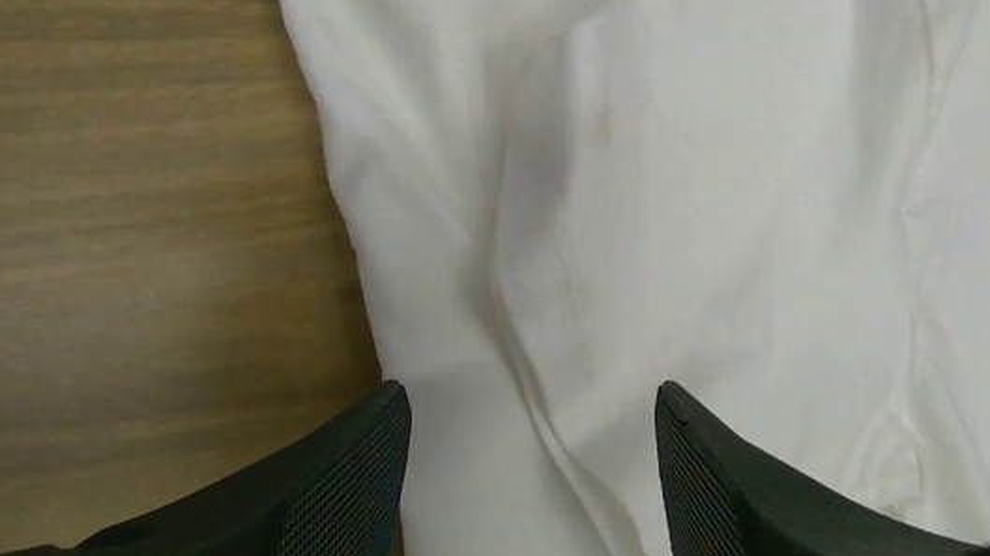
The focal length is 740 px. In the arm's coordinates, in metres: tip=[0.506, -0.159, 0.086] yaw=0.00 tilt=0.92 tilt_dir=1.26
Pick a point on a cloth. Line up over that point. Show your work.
Cloth: pixel (532, 409)
Spot straight below the gripper: (457, 370)
Error right in the image ≈ 0.022 m
Error up in the image ≈ -0.012 m
Image right, in the arm's axes = (cos(yaw), sin(yaw)) = (cos(0.00), sin(0.00)) = (1.000, 0.000)
Image up, in the arm's axes = (-sin(yaw), cos(yaw)) = (0.000, 1.000)
Move = error right * image right + error up * image up = 0.022 * (1.000, 0.000) + (-0.012) * (0.000, 1.000) = (0.022, -0.012) m
New position = tip + move = (0.506, -0.159) + (0.022, -0.012) = (0.528, -0.171) m
Distance to move = sqrt(0.022^2 + (-0.012)^2) = 0.025 m
Lined up before the move (within 0.02 m)? 0.025 >= 0.02, so no
